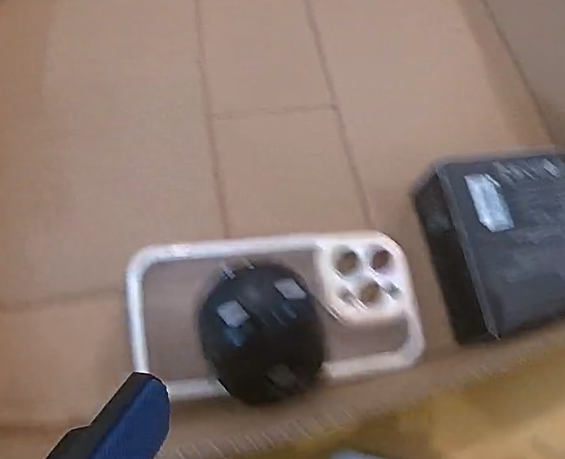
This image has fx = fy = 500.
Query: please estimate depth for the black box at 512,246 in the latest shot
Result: It's 24.6 cm away.
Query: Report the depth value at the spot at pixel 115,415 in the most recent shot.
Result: Depth: 9.7 cm.
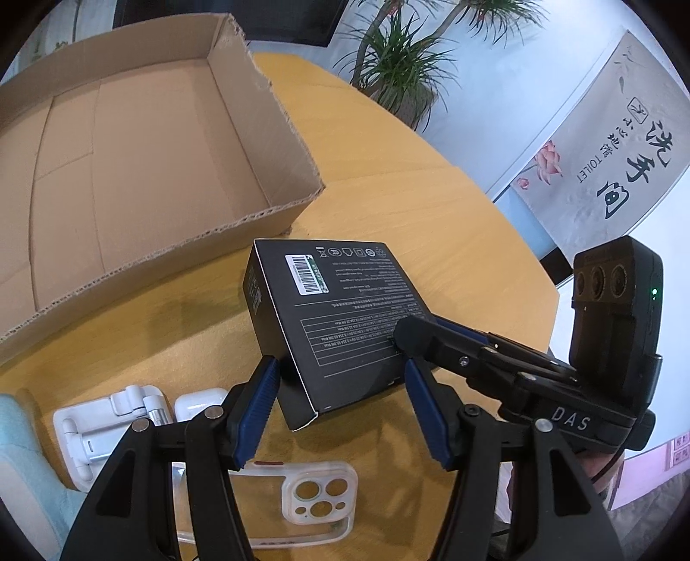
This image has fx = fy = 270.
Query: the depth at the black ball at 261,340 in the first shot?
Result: Around 19.5 cm.
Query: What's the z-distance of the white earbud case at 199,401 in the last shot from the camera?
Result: 14.8 cm.
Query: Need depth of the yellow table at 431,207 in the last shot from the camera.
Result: Roughly 41.2 cm.
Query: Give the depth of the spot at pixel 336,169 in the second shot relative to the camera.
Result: About 36.8 cm from the camera.
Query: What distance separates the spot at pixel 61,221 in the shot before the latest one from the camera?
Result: 26.2 cm.
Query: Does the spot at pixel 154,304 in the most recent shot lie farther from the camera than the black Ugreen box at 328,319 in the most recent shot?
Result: yes
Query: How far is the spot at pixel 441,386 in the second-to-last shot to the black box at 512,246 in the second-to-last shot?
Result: Approximately 10.0 cm.
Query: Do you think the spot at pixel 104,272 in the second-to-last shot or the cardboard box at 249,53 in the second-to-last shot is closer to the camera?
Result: It's the spot at pixel 104,272 in the second-to-last shot.
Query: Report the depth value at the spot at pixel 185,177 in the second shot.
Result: Around 22.1 cm.
